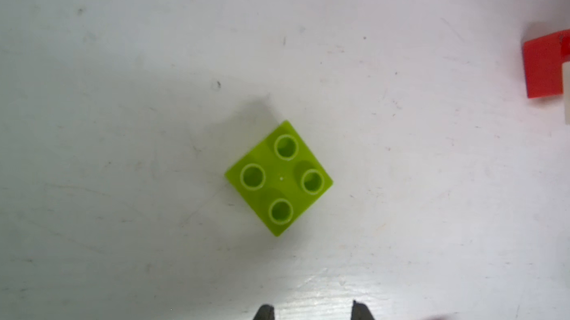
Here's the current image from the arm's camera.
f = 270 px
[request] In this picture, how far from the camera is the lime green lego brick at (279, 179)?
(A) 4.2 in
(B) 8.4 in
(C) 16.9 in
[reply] A
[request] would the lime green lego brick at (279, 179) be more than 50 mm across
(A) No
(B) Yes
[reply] A
